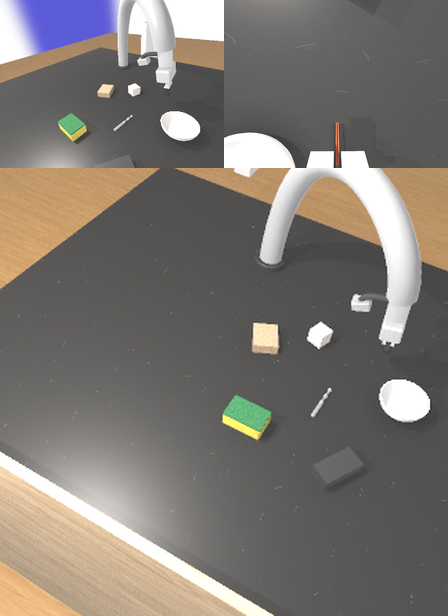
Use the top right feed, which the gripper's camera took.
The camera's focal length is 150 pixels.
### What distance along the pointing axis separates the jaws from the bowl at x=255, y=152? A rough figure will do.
around 2 inches

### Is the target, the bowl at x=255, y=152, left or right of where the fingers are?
left

